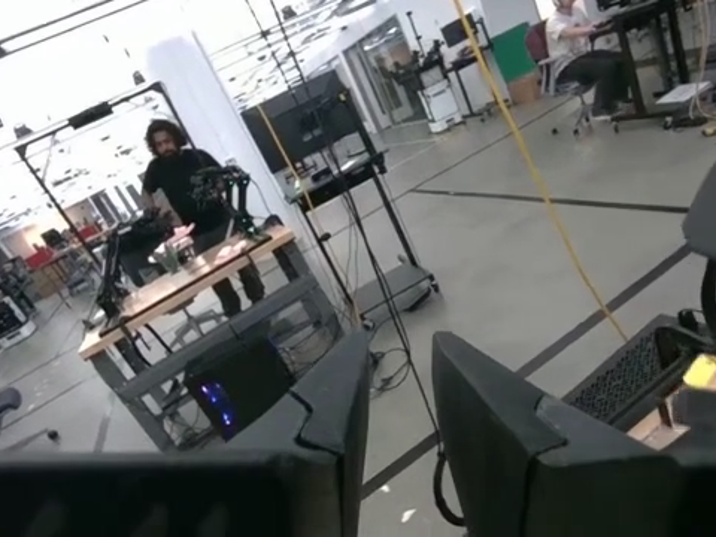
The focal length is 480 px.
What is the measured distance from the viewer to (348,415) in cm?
6.9

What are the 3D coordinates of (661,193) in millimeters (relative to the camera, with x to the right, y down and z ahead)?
(1961, -486, 3087)

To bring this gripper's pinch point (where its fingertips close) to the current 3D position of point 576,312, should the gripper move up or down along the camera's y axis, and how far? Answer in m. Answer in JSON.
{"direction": "down", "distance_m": 0.199}

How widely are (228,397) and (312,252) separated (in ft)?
3.57

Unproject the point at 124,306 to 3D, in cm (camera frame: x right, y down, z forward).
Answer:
(-132.3, 21.6, 272.9)

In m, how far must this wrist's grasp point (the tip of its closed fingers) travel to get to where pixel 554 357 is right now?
2.27

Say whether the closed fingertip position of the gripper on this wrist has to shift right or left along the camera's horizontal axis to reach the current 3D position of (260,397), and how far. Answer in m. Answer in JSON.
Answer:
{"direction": "left", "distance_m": 0.535}

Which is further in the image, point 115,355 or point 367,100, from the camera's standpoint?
point 367,100

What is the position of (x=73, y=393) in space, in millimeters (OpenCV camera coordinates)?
(-2450, 1074, 4128)

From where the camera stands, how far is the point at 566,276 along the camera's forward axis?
2.71 meters

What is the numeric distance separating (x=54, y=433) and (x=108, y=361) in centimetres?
162.7

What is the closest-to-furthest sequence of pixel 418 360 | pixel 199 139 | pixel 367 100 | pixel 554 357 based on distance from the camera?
pixel 554 357 < pixel 418 360 < pixel 199 139 < pixel 367 100

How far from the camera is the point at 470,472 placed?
0.08 meters

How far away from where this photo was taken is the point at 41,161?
2.92 meters

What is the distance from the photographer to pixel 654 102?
411.0cm

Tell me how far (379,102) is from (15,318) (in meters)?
4.32

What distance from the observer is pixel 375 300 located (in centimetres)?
327.3

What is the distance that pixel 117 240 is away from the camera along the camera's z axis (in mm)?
2962

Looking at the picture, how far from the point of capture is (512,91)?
5758mm

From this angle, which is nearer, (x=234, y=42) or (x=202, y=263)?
(x=202, y=263)

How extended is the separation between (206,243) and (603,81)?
12.670 ft

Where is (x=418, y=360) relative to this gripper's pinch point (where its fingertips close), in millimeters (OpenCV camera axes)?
(315, 475, 2488)

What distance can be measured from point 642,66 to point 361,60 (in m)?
2.83

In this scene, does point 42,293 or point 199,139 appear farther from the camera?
point 42,293

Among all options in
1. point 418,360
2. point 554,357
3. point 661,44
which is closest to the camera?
point 554,357

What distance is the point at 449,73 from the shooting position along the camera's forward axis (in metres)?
5.75

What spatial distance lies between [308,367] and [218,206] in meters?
1.17
